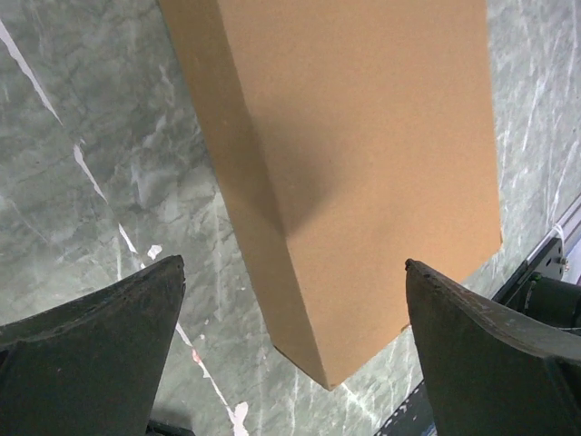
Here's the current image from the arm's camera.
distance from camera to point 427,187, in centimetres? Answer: 23.3 cm.
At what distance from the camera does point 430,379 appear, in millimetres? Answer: 116 mm.
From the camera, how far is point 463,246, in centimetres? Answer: 26.6 cm.
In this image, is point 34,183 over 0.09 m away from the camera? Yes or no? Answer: Yes.
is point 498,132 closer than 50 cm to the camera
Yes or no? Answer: Yes.
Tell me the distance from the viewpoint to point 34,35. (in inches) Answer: 6.6 in.
